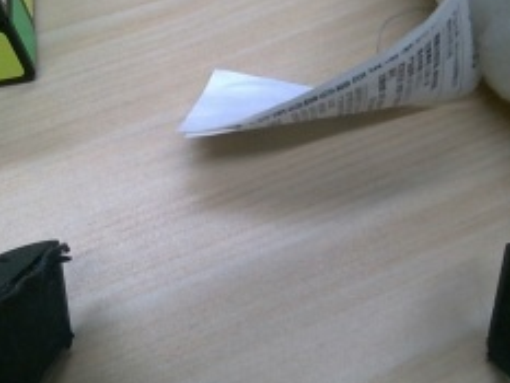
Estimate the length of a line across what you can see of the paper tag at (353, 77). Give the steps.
True size ≈ 6.4 cm
Opposite edges: (203, 135), (469, 33)
Size in pixels = √((469 - 203)² + (135 - 33)²) = 285 px
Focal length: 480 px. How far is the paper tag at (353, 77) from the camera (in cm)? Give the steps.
Distance from the camera = focal length × true size / size in pixels = 480 × 6.4 / 285 = 10.8 cm
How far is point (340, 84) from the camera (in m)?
0.10
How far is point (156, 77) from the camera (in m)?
0.13
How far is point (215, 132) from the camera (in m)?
0.11
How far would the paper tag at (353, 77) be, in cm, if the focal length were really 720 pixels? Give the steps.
Distance from the camera = focal length × true size / size in pixels = 720 × 6.4 / 285 = 16.2 cm
